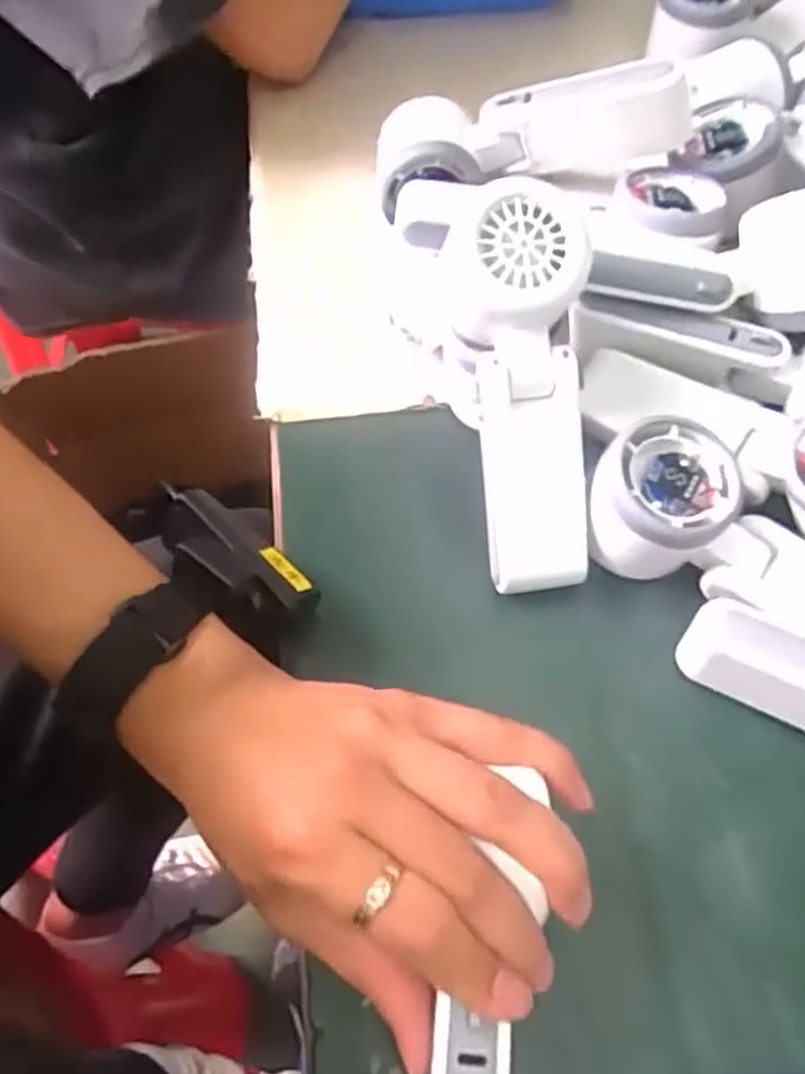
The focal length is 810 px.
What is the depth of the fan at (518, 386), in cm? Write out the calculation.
Edge pixels: (515, 178), (515, 594)
Real size ≈ 17.6 cm
Apparent size = 594 − 178 = 416 px
Depth = focal length × real size ÷ apparent size = 810 × 17.6 ÷ 416 = 34.3 cm
